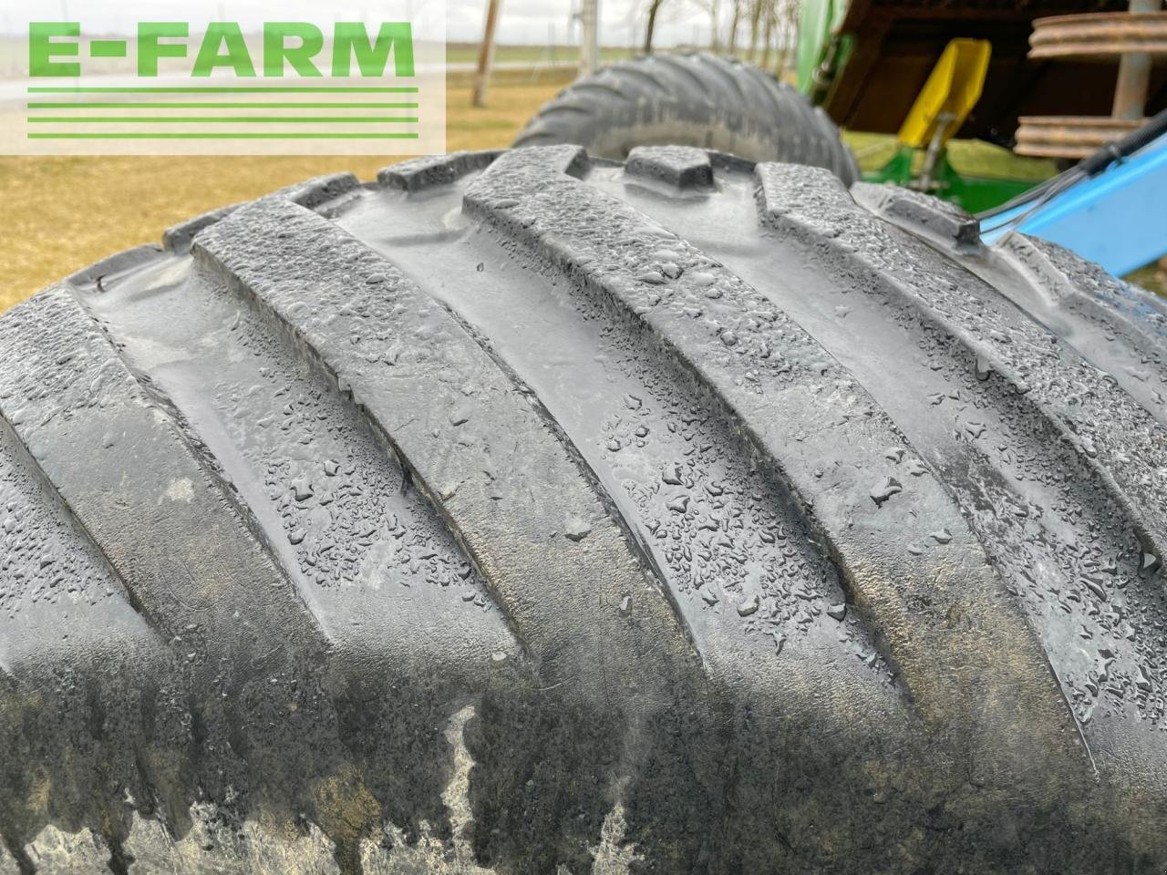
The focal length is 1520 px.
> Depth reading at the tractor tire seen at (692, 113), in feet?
14.9 ft
